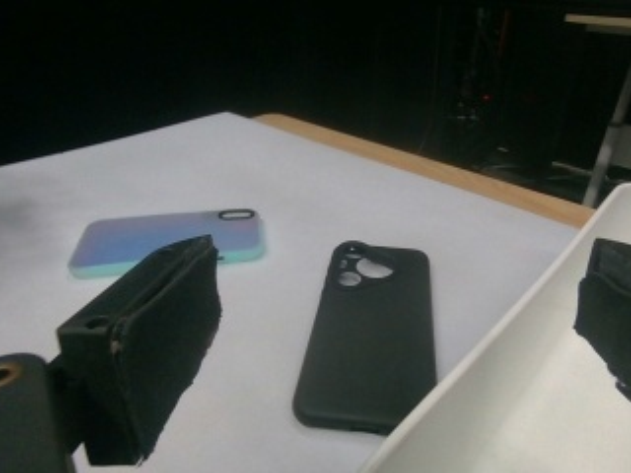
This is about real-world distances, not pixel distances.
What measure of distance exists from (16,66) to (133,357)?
3.883ft

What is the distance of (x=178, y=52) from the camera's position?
50.55 inches

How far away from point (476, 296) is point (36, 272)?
0.33 metres

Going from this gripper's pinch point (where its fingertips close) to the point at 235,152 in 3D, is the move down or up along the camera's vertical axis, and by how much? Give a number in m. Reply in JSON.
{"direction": "up", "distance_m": 0.114}

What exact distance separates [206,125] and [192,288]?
2.001 ft

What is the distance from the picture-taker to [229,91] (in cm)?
147.3

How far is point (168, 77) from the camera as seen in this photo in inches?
50.57

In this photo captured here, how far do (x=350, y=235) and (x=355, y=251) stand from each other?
0.126ft

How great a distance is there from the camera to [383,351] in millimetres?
253

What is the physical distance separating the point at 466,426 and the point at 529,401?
89mm

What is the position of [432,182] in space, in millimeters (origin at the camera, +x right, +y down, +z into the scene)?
(133, -61, 475)

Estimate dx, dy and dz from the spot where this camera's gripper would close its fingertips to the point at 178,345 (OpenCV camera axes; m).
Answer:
(-0.044, 0.014, -0.029)

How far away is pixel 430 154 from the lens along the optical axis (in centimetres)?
164.8

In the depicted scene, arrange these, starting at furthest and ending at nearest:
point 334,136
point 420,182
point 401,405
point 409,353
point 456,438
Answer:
point 334,136
point 420,182
point 409,353
point 401,405
point 456,438

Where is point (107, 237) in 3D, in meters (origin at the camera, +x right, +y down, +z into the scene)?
(-0.175, 0.001, 0.380)

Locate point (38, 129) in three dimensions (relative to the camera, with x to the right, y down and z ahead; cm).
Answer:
(-65.4, -25.6, 107.6)

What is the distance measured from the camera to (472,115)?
1.88 meters

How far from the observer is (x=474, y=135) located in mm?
1916

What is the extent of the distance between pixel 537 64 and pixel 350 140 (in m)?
1.40

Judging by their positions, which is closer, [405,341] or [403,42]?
[405,341]

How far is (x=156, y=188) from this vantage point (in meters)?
0.47

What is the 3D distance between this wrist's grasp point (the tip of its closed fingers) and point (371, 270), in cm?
22.1

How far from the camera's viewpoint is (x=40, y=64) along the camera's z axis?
40.48 inches

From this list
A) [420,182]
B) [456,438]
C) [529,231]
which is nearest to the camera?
[456,438]

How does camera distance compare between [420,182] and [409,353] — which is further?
[420,182]

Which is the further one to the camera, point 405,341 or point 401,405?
point 405,341

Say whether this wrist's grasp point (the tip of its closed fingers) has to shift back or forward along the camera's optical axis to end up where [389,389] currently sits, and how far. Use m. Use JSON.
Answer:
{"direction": "forward", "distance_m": 0.120}
